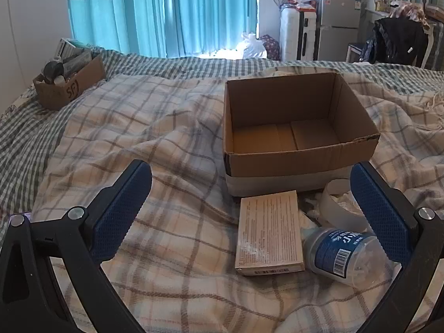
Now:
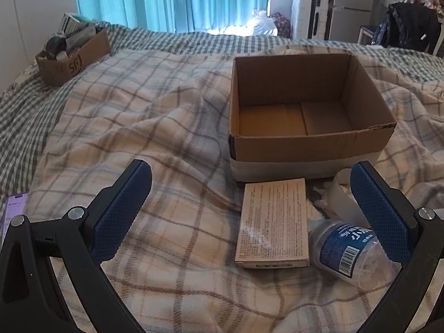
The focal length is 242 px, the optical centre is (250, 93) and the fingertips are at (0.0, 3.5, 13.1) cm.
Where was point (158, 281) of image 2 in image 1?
[165, 288]
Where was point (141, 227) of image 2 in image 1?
[147, 240]
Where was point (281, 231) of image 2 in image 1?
[276, 239]
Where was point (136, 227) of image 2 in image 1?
[142, 239]
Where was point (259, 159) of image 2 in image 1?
[253, 174]
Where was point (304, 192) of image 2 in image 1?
[296, 203]
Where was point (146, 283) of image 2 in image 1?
[154, 289]
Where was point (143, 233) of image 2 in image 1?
[149, 244]
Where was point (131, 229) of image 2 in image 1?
[137, 241]
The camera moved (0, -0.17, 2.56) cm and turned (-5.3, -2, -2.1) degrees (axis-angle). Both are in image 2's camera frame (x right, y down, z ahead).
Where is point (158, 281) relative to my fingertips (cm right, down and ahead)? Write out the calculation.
Same point in image 1: (165, 288)
Lens distortion: significant, but it mostly cancels in the depth
Corrected for the turn = (165, 288) rotated by (5.3, 2, 2.1) degrees = (173, 249)
Disparity in y = 249 − 281 = -32 px
Pixels from centre = 249 − 93 = 156 px
Depth = (focal length × move down − pixels from centre × move ahead) ÷ disparity = (242 × (-0.17) − 156 × 2.56) ÷ (-32) = (-41.14 − 399.36) ÷ (-32) = -440.5 ÷ (-32) = 13.8 cm
Right of the camera ≈ -7.3 cm
Down from the camera ≈ 14.9 cm
From the fingertips = (right, down, depth) − fingertips = (-7.3, 14.9, 13.8) − (0.0, 3.5, 13.1) = (-7.3, 11.4, 0.7) cm
Would closing now pinch that exact spot? no
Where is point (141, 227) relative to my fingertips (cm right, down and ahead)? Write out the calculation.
Same point in image 1: (147, 240)
Lens distortion: too large to triangulate
Depth by eye ≈ 19.4 cm
Right of the camera ≈ -10.7 cm
Down from the camera ≈ 13.2 cm
From the fingertips = (right, down, depth) − fingertips = (-10.7, 13.2, 19.4) − (0.0, 3.5, 13.1) = (-10.7, 9.7, 6.3) cm
Would closing now pinch that exact spot? no
